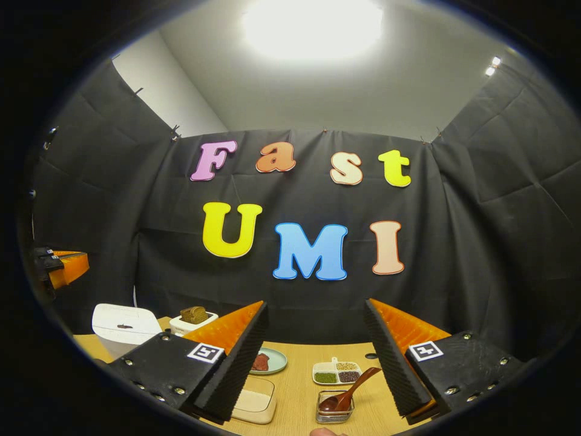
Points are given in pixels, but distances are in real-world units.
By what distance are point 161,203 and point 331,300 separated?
1.14 m

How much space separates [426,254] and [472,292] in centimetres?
34.7

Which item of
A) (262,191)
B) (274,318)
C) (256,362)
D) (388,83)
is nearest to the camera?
(256,362)

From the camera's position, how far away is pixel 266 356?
0.54 metres

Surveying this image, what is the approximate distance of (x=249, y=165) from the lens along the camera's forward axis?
109.9cm

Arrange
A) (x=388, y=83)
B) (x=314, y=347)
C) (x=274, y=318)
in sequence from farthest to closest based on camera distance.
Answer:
1. (x=388, y=83)
2. (x=274, y=318)
3. (x=314, y=347)

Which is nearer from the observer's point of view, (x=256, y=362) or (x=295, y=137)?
(x=256, y=362)

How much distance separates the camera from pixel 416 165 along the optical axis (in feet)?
3.21

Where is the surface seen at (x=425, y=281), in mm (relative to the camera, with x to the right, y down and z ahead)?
(649, 358, 735)

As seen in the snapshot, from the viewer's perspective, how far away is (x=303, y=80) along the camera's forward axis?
1.65 metres

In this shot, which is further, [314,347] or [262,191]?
[262,191]

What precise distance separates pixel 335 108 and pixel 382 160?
4.808ft

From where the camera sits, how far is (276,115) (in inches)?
90.89

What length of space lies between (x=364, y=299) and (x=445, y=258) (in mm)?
468

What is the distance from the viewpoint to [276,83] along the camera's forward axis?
1.75 metres

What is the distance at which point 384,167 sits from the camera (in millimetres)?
1019

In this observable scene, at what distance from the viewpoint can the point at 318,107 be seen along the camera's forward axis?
203.0 centimetres

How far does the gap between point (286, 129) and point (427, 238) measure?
1.13 meters

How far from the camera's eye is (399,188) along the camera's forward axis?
96.7 cm

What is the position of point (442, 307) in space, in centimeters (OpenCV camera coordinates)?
(68.9, 48.4, 60.8)

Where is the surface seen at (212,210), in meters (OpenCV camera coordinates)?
(-0.424, -0.047, 1.000)

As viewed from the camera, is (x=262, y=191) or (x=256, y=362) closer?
(x=256, y=362)

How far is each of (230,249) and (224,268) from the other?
4.57 inches
